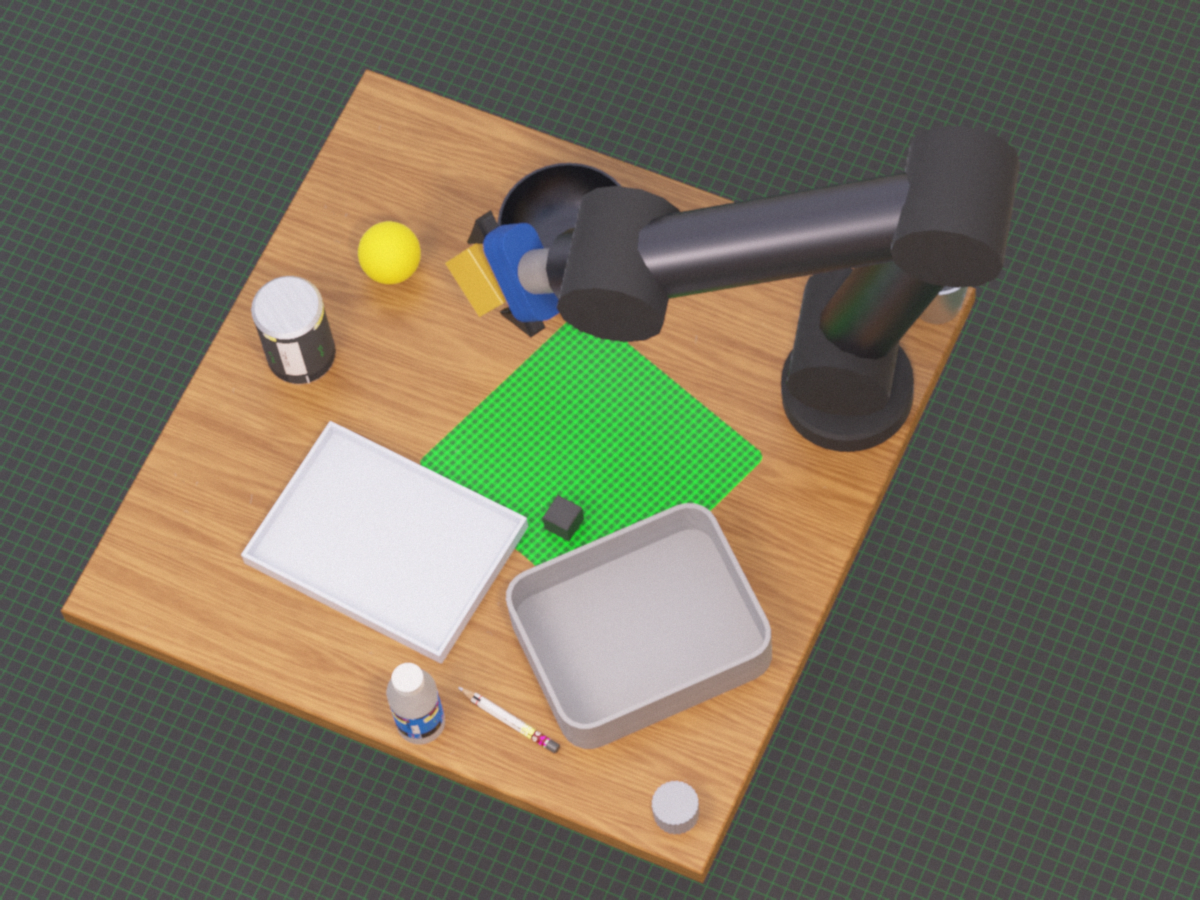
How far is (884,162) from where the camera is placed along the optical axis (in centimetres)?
490.0

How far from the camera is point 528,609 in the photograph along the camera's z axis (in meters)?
3.62

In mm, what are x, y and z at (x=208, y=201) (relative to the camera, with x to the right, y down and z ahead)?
(-545, -346, 4949)

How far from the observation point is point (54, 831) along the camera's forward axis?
4545 mm

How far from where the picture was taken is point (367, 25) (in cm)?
506.1

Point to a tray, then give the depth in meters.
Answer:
(385, 541), 3.668 meters

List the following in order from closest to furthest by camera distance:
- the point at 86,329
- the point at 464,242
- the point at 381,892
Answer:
the point at 464,242 → the point at 381,892 → the point at 86,329

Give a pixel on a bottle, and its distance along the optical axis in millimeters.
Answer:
[415, 704], 3491 millimeters

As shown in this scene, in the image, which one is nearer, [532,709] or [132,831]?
[532,709]

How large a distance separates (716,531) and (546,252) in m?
0.33

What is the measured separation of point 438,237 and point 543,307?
302mm

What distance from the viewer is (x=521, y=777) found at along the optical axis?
3545mm

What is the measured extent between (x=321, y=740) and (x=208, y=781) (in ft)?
0.50

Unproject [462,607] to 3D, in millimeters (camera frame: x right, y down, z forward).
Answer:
(-140, 161, 3628)

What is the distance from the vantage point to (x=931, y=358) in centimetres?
372.2

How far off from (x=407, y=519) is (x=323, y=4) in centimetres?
158.6

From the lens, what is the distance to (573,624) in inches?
142.17

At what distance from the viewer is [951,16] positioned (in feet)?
16.40

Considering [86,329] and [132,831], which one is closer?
[132,831]
